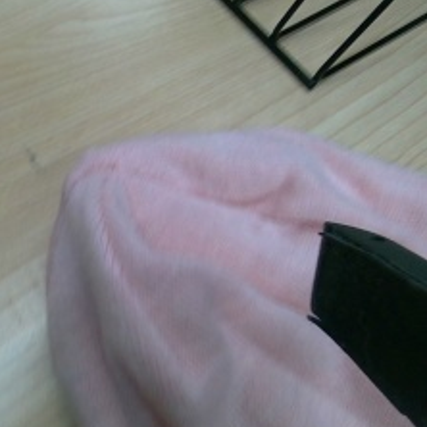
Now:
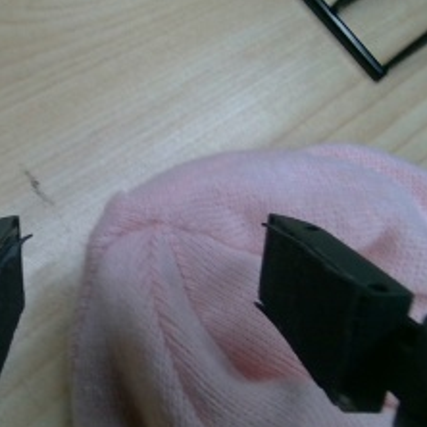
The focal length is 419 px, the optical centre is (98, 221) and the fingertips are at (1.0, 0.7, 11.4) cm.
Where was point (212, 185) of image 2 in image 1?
[159, 145]
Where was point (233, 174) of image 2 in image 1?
[176, 139]
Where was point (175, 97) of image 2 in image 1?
[146, 99]
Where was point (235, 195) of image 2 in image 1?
[176, 150]
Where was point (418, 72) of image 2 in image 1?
[345, 83]
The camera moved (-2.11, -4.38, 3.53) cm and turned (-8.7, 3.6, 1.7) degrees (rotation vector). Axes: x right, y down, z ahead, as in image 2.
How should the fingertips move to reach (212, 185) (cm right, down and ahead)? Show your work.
Match in image 1: (159, 145)
Lens distortion: small
Without the rotation = (159, 145) rotated by (8.7, -3.6, -1.7) degrees = (131, 76)
Parallax in y = 76 - 185 = -109 px
Pixels from centre = 76 - 221 = -145 px
Depth = (focal length * move down - pixels from centre * move ahead) / parallax = (419 * (-4.38) - (-145) * 3.53) / (-109) = (-1835.22 - (-511.85)) / (-109) = -1323.37 / (-109) = 12.1 cm
Right of the camera = (x - centre x) * depth / focal length = (212 - 98) * 12.1 / 419 = 3.3 cm
Down from the camera = (y - centre y) * depth / focal length = (185 - 221) * 12.1 / 419 = -1.0 cm
Offset = (right, down, depth) - fingertips = (3.3, -1.0, 12.1) - (1.0, 0.7, 11.4) = (2.3, -1.7, 0.7) cm
If I closed now, would that point be between the fingertips? maybe
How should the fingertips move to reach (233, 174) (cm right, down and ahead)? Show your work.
Match in image 1: (176, 139)
Lens distortion: small
Without the rotation = (176, 139) rotated by (8.7, -3.6, -1.7) degrees = (148, 70)
Parallax in y = 70 - 174 = -104 px
Pixels from centre = 70 - 221 = -151 px
Depth = (focal length * move down - pixels from centre * move ahead) / parallax = (419 * (-4.38) - (-151) * 3.53) / (-104) = (-1835.22 - (-533.03)) / (-104) = -1302.19 / (-104) = 12.5 cm
Right of the camera = (x - centre x) * depth / focal length = (233 - 98) * 12.5 / 419 = 4.0 cm
Down from the camera = (y - centre y) * depth / focal length = (174 - 221) * 12.5 / 419 = -1.4 cm
Offset = (right, down, depth) - fingertips = (4.0, -1.4, 12.5) - (1.0, 0.7, 11.4) = (3.0, -2.1, 1.1) cm
If I closed now, would that point be between the fingertips? no
